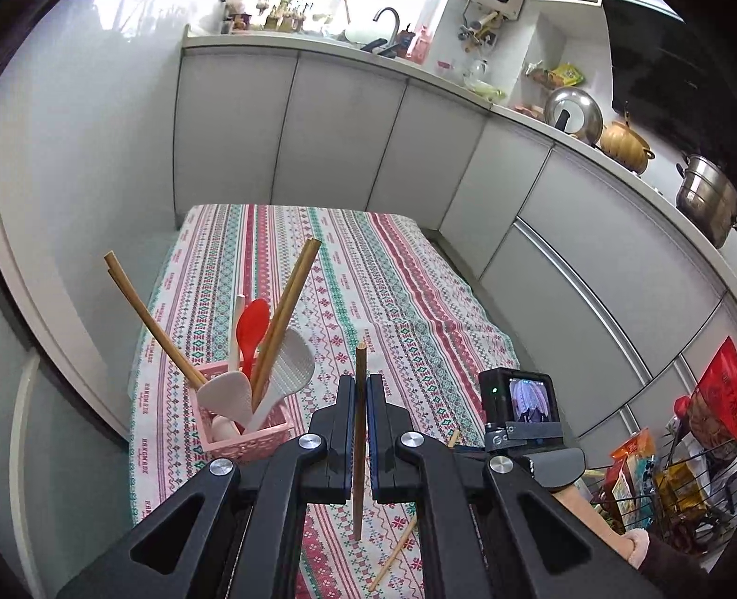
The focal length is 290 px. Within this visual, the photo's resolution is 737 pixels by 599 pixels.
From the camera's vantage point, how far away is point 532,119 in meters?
0.778

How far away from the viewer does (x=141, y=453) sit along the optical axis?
205mm

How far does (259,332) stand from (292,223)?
0.456 metres

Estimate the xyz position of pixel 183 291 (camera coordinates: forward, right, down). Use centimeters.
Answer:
(39.5, -29.7, -1.6)

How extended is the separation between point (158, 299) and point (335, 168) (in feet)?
2.837

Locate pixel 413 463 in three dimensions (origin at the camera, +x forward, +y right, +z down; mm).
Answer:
(71, 13, 46)

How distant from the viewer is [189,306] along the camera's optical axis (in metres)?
0.379

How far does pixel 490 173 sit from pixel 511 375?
1.078 metres

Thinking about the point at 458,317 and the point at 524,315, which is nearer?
the point at 458,317

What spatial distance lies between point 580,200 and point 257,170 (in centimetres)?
111.9

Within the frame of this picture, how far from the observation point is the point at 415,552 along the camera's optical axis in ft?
0.725

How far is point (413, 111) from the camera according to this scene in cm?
93.9

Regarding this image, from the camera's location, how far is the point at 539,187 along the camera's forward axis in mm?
830

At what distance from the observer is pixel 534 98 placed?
114.1cm

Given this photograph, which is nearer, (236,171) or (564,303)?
(564,303)

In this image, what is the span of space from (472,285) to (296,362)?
1115 mm

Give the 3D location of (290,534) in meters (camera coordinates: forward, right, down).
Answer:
(0.044, -0.016, 0.049)

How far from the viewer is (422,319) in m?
0.508

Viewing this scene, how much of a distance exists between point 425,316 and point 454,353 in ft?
0.296

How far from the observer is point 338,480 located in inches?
2.58

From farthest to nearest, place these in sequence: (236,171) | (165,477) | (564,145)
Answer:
(236,171) > (564,145) > (165,477)

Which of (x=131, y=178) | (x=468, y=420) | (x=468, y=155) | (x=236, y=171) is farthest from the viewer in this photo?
(x=468, y=155)
